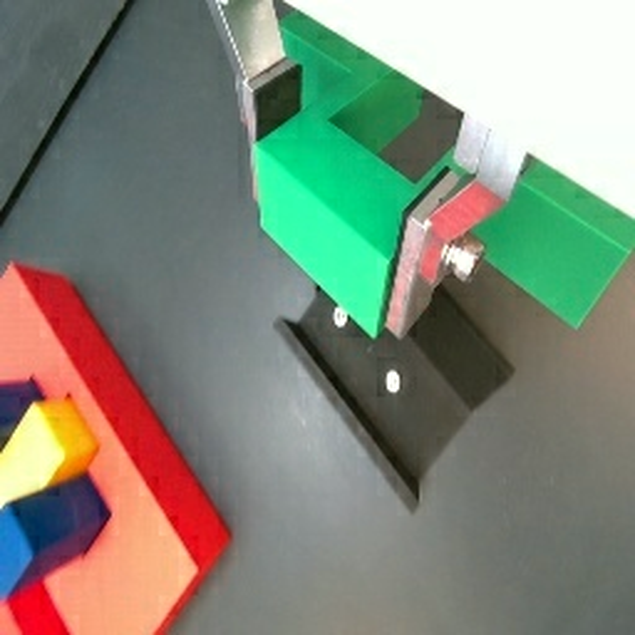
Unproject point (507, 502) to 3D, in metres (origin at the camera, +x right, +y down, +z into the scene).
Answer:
(0.131, 0.091, 0.256)

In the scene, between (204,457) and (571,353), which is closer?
(571,353)

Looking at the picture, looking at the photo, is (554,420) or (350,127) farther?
(554,420)

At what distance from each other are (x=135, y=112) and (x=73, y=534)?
10.35 inches

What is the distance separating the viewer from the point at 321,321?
28.7cm

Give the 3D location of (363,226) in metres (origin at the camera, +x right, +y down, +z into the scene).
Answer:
(0.018, -0.023, 0.129)

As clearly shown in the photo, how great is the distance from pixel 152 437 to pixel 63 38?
0.275 m

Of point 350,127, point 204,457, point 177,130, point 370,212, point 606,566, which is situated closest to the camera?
point 370,212

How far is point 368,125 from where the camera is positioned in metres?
0.177

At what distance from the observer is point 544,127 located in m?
0.064

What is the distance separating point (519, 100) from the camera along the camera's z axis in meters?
0.065

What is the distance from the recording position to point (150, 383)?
0.326 metres

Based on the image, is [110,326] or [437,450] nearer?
[437,450]

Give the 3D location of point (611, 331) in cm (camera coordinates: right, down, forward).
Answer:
(19.4, 0.5, 24.7)

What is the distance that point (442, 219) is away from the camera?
0.347 ft

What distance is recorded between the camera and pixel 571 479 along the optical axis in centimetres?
24.8

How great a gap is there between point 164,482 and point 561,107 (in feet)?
0.933

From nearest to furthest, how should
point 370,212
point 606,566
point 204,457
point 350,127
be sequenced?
point 370,212 → point 350,127 → point 606,566 → point 204,457

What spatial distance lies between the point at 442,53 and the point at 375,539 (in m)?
0.256

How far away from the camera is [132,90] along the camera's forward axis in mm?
348

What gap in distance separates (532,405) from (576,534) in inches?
2.56

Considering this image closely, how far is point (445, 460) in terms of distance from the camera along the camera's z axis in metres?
0.267

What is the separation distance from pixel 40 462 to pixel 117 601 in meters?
0.087
